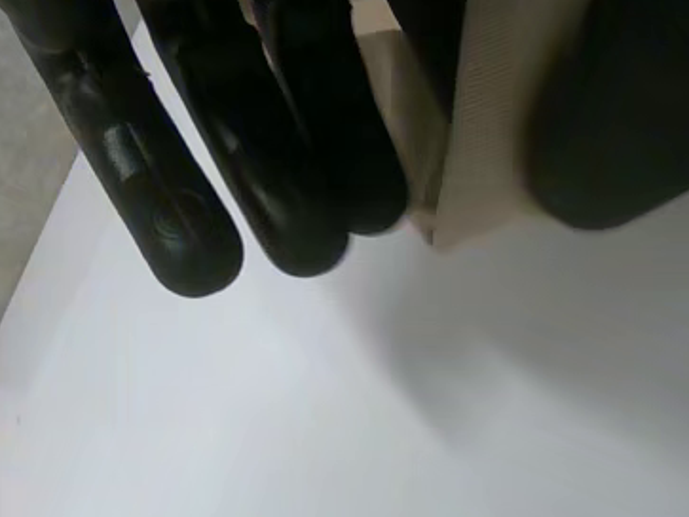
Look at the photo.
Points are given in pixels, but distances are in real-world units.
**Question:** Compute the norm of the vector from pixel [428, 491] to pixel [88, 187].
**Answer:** 41.6 centimetres

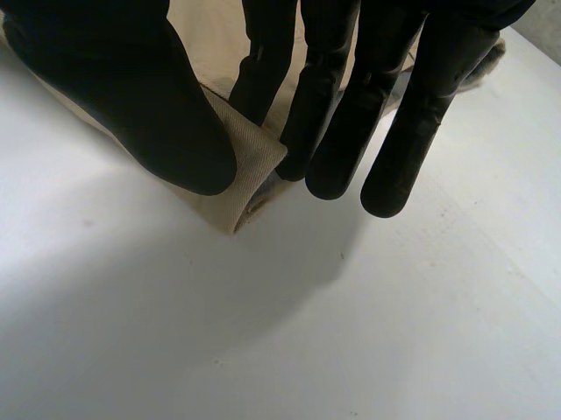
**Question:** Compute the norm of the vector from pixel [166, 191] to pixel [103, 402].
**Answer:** 7.6 centimetres

